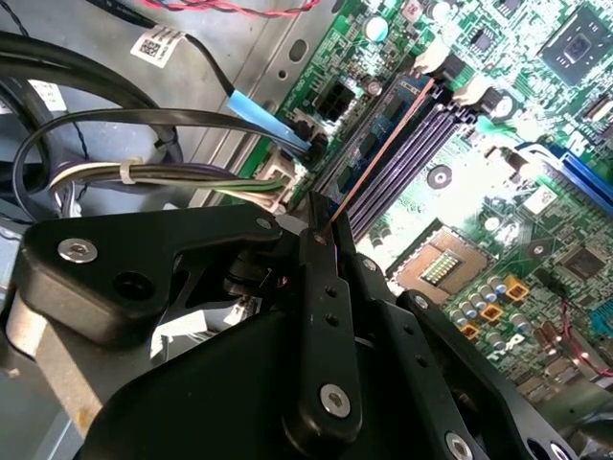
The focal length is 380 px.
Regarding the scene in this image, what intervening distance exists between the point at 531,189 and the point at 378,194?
0.08 metres

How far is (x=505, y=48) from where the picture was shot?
0.498ft

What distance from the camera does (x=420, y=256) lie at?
20.1cm

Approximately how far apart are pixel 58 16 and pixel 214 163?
0.08 m

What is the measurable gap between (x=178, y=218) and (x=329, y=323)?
0.144 ft

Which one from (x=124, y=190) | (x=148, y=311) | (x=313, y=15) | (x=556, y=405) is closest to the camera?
(x=148, y=311)

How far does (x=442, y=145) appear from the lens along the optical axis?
0.543 ft

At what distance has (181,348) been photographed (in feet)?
0.80

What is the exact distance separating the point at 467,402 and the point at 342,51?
0.13 meters

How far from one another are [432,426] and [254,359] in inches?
1.33

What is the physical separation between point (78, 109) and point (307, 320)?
15.6 cm

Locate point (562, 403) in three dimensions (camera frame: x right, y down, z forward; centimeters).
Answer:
(16.9, 11.5, 24.6)

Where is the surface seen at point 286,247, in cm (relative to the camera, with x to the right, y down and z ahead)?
(-0.6, 0.6, 11.7)

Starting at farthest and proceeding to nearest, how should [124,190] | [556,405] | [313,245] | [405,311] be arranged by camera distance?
[556,405] → [124,190] → [313,245] → [405,311]

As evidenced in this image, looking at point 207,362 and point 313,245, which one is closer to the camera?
point 207,362

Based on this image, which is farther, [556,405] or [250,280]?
[556,405]

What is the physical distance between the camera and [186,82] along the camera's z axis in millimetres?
169

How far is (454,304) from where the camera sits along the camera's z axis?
221mm

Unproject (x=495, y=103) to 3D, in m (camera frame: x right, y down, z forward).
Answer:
(0.073, -0.049, 0.145)

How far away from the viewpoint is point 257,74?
165 millimetres

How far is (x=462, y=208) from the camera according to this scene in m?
0.19

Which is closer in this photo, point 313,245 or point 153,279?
point 153,279

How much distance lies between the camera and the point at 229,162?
0.18 metres
